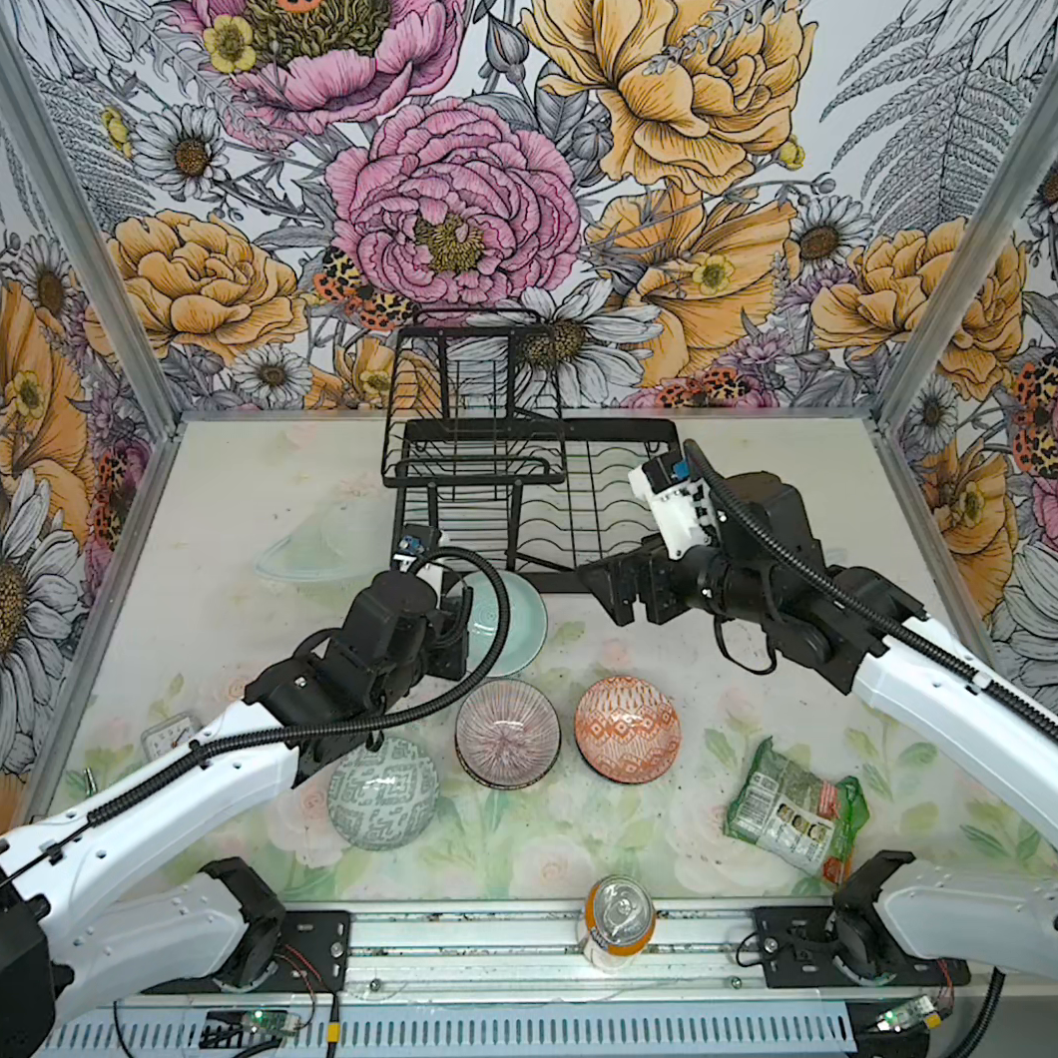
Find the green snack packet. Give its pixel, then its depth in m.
(813, 822), 0.801 m
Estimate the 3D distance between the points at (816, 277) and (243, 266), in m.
0.82
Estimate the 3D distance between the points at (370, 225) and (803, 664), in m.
0.78
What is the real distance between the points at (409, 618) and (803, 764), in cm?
54.1
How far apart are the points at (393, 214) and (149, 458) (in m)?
0.58
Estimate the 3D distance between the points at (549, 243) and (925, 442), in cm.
67.4
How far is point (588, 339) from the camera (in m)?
1.17
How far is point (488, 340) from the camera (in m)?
1.17
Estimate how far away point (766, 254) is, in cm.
105.7
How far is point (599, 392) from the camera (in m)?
1.26
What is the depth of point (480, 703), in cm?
85.7
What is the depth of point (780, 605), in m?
0.58
